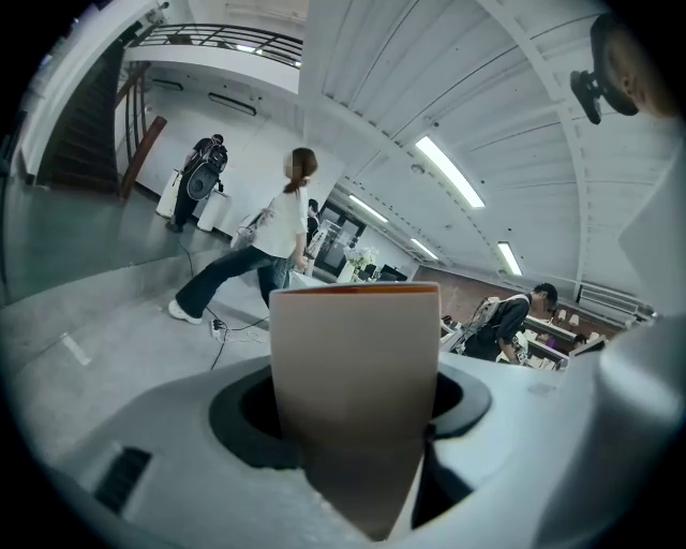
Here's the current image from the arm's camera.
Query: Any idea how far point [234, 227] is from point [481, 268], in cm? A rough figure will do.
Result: Close to 655 centimetres.
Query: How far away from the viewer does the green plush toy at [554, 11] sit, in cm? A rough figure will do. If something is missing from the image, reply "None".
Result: None
